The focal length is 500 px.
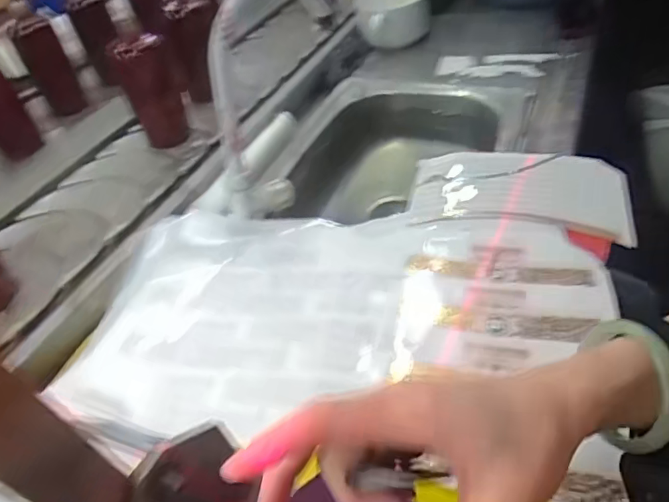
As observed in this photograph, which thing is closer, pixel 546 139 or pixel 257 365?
pixel 257 365

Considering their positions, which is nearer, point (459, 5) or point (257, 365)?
point (257, 365)

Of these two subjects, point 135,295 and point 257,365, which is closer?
point 257,365

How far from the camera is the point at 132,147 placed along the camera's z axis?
0.800 meters

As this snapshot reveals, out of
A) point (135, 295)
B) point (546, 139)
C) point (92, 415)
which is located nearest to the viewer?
point (92, 415)

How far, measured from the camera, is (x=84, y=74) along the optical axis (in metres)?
0.980

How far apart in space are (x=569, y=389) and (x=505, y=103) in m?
0.693

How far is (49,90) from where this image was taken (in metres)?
0.909

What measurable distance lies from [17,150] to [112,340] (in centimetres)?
46.9

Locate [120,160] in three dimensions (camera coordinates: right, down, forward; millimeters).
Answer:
(-331, -140, 773)

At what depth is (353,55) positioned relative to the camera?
1.075 meters

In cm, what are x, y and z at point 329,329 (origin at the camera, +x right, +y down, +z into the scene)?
(-0.5, 7.9, 51.2)

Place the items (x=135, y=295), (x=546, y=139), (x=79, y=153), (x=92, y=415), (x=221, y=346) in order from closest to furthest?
1. (x=92, y=415)
2. (x=221, y=346)
3. (x=135, y=295)
4. (x=546, y=139)
5. (x=79, y=153)

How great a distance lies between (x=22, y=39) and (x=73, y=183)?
0.306 m

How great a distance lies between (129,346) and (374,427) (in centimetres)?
39.1

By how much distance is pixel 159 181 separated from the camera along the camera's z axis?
714mm

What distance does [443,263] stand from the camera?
0.543m

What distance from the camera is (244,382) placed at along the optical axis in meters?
0.486

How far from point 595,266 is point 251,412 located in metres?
0.375

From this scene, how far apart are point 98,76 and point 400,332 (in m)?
0.841

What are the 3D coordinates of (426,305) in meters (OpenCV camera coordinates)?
(0.093, 0.055, 0.506)

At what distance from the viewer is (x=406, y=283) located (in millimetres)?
538

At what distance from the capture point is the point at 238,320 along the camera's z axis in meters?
0.542
